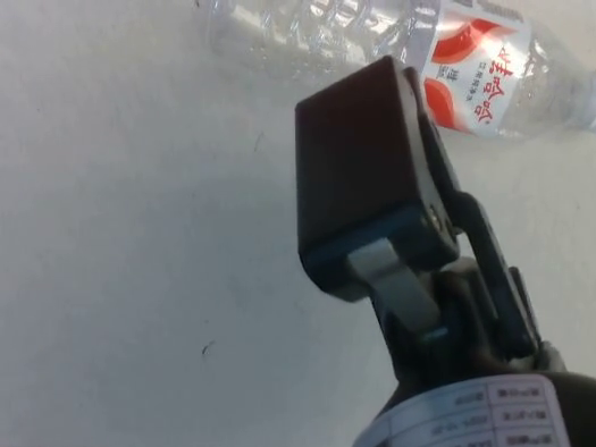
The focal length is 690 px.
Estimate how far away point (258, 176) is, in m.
0.437
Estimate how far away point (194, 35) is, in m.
0.385
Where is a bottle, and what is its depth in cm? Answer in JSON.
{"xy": [501, 78], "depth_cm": 34.7}
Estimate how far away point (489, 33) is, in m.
0.339
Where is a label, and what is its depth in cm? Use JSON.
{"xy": [472, 70], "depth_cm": 34.5}
